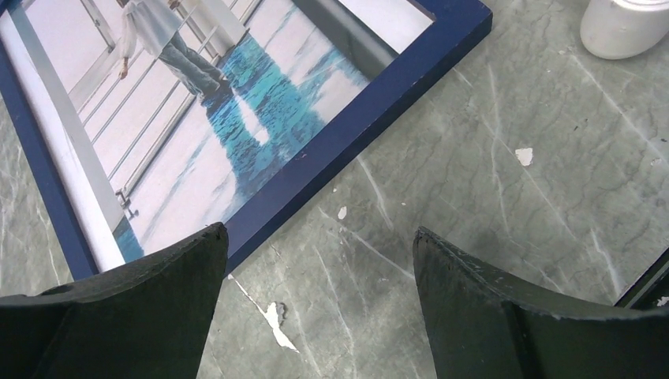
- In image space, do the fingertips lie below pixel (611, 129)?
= yes
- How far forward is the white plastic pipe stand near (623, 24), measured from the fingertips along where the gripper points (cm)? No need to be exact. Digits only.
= 7
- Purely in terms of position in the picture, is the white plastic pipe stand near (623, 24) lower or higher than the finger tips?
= higher
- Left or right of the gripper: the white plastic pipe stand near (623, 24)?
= right
